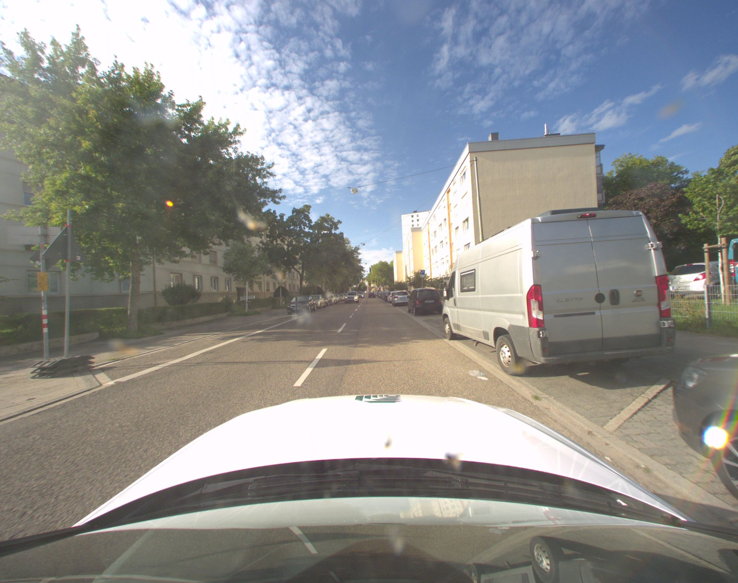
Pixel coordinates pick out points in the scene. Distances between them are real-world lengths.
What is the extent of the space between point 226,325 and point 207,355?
9.57 m

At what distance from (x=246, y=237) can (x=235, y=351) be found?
690cm

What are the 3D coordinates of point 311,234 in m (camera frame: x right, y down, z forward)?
(-8.19, -7.23, 36.38)

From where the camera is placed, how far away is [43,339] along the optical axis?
9148 millimetres

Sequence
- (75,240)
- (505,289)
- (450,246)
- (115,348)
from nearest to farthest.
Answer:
(505,289) < (75,240) < (115,348) < (450,246)

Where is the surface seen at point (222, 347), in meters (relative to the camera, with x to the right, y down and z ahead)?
(-4.39, 1.64, 8.01)

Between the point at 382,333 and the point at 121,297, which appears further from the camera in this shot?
the point at 121,297

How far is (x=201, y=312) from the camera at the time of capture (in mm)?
17794

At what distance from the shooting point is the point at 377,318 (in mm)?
15204

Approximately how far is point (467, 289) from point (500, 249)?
68.6 inches

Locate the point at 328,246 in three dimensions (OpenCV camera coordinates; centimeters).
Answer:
(-575, -539, 3459)

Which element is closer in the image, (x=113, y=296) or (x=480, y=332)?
(x=480, y=332)

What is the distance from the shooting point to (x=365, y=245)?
47.3 metres

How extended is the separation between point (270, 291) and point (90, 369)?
46.0 m

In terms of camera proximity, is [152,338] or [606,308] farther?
[152,338]

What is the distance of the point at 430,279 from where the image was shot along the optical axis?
52.1m

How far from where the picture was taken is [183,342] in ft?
32.3

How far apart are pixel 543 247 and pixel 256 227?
12.5 meters

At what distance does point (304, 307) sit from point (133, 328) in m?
11.0

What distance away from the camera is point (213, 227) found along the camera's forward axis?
10.8 metres

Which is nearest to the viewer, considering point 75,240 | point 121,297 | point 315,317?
point 75,240

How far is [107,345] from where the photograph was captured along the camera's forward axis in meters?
9.80

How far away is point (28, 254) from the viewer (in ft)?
61.9
